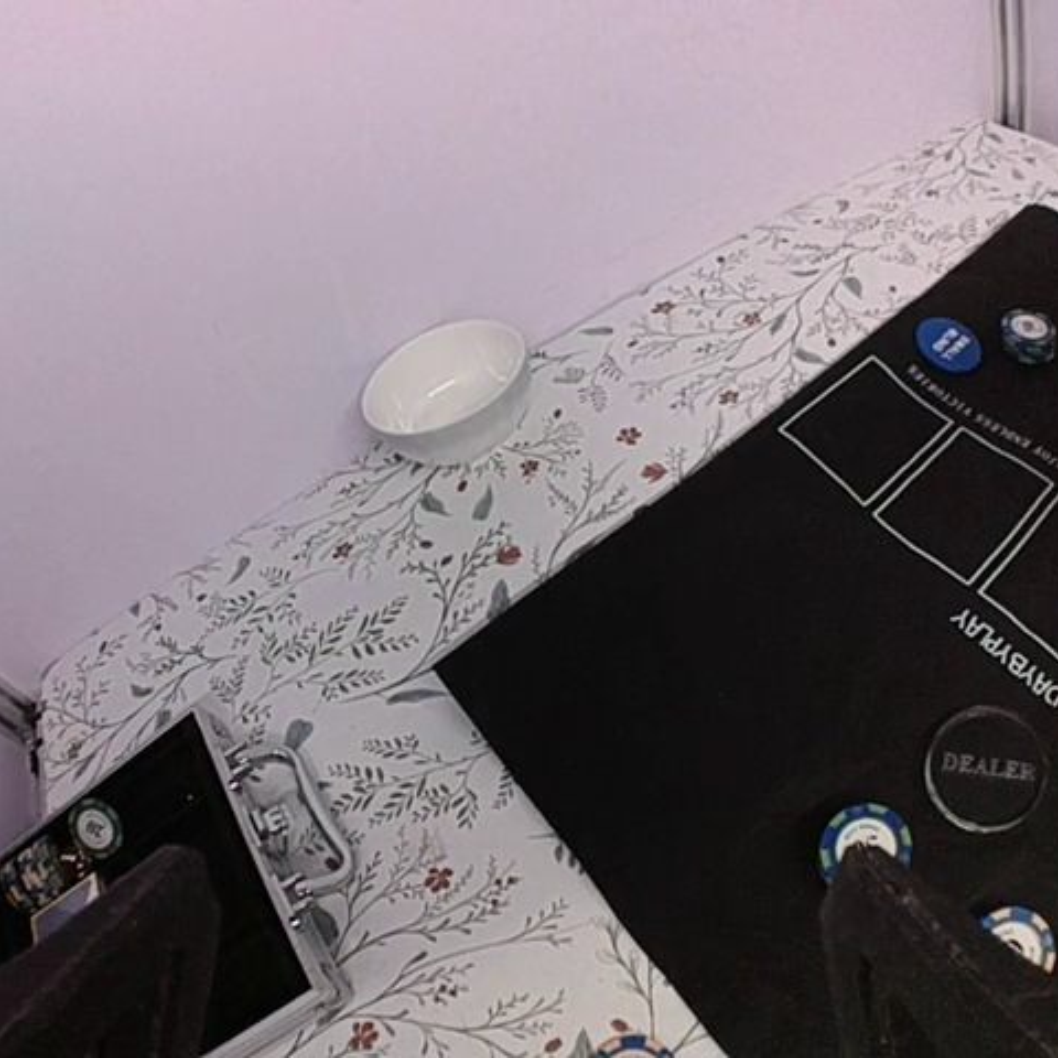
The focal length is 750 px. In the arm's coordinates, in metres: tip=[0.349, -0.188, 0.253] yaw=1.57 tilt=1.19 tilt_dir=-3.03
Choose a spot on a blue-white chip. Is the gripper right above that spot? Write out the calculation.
Blue-white chip: at (865, 825)
Going straight down, the gripper lands at: (685, 1007)
Gap right in the picture ≈ 0.086 m
Gap up in the picture ≈ 0.064 m
Picture right, in the arm's axes = (cos(yaw), sin(yaw)) = (cos(1.57), sin(1.57)) = (0.001, 1.000)
Picture up, in the arm's axes = (-sin(yaw), cos(yaw)) = (-1.000, 0.001)
Move = gap right × picture right + gap up × picture up = 0.086 × (0.001, 1.000) + 0.064 × (-1.000, 0.001) = (-0.064, 0.086) m
Goal = tip + move = (0.349, -0.188) + (-0.064, 0.086) = (0.285, -0.102) m
Distance to move = √((-0.064)² + 0.086²) = 0.107 m
Lined up (within 0.02 m)? 0.107 ≥ 0.02, so no
